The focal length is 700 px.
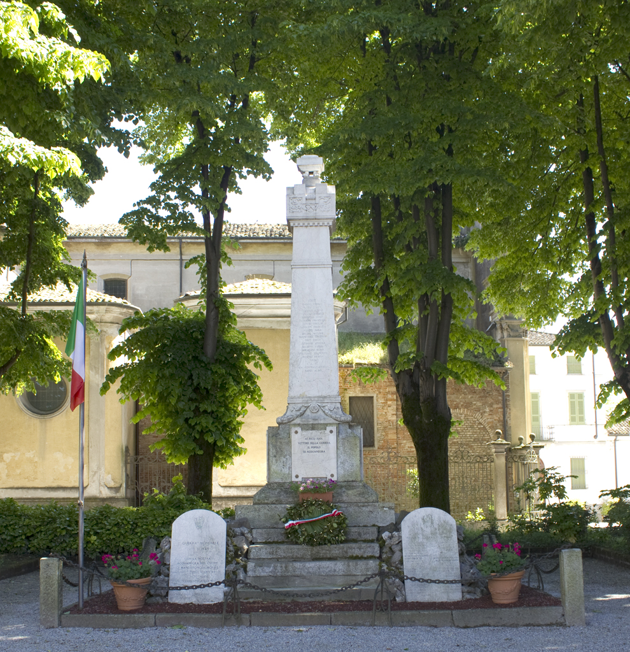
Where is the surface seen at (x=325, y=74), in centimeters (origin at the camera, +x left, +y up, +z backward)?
(-23, 542, -1516)

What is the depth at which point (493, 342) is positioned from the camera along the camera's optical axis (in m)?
14.9

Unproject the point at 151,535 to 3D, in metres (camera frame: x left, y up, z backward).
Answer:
(3.09, -3.97, -13.32)

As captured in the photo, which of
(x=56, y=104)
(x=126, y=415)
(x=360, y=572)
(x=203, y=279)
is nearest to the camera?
(x=360, y=572)

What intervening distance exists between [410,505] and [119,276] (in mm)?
16643

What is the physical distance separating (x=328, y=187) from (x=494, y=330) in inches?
687

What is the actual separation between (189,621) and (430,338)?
288 inches

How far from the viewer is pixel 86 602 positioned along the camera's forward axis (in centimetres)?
922

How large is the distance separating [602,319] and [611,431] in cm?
3296

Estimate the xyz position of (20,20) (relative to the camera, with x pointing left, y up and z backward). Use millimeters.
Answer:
(3673, 3808, -8773)

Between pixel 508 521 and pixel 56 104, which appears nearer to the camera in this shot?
pixel 56 104

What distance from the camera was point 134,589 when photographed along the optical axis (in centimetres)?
860

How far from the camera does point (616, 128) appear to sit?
14.8m

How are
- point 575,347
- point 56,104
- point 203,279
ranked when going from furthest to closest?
1. point 203,279
2. point 575,347
3. point 56,104

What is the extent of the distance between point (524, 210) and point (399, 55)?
14.9ft

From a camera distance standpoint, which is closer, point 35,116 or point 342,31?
point 35,116

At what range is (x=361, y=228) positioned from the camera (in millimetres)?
16031

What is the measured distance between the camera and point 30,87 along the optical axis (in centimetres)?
1026

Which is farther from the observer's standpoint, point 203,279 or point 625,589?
point 203,279

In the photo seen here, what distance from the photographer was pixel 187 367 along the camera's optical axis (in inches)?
555

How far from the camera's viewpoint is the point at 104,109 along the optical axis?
12461 mm

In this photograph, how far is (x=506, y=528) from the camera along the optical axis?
1581cm

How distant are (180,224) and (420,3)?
21.4ft
